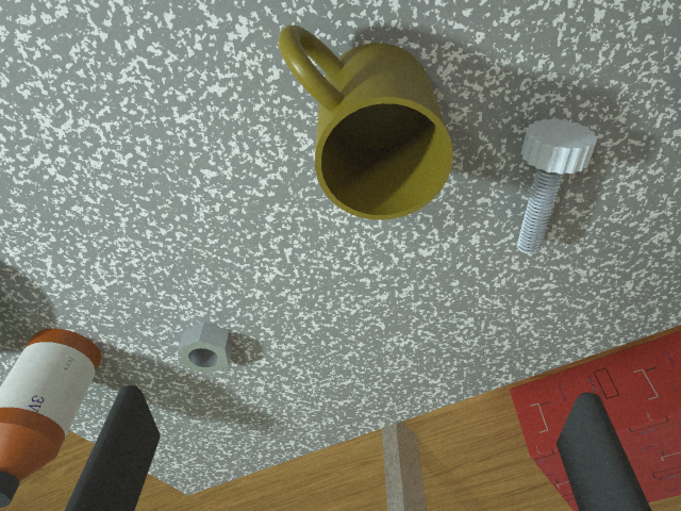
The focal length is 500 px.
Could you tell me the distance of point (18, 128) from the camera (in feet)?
1.007

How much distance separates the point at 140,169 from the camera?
1.068 feet

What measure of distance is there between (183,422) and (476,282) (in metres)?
0.331

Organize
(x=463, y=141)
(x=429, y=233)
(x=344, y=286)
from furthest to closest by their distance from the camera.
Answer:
(x=344, y=286), (x=429, y=233), (x=463, y=141)

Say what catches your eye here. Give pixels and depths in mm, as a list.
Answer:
- mug (375,139): 307 mm
- bottle (42,402): 374 mm
- bolt (553,158): 279 mm
- nut (205,340): 405 mm

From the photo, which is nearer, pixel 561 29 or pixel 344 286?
pixel 561 29

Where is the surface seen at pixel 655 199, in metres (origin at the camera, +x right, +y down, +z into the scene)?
(0.215, -0.038, 0.340)

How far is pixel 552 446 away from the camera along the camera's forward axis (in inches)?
61.09

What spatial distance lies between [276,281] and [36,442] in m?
0.207

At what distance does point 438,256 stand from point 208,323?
19.8cm

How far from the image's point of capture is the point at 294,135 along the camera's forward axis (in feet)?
1.017

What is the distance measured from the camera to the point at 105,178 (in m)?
0.330

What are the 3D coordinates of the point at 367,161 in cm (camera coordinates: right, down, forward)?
(1.6, -5.6, 29.8)

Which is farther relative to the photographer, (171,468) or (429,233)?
(171,468)

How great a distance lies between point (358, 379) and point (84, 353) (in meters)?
0.240

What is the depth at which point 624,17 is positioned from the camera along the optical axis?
0.874 feet

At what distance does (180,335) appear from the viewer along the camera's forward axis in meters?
0.429

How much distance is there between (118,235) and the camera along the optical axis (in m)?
0.360
